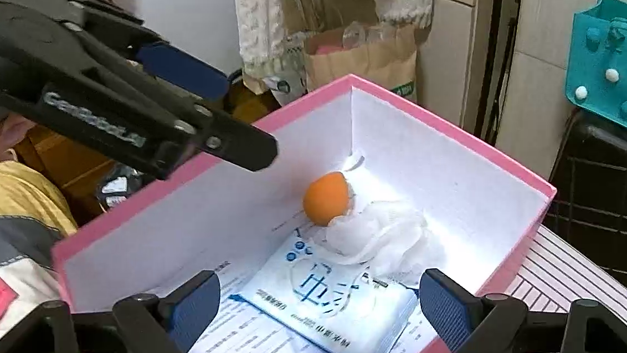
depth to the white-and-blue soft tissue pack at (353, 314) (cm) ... 28.8
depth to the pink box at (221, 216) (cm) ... 32.8
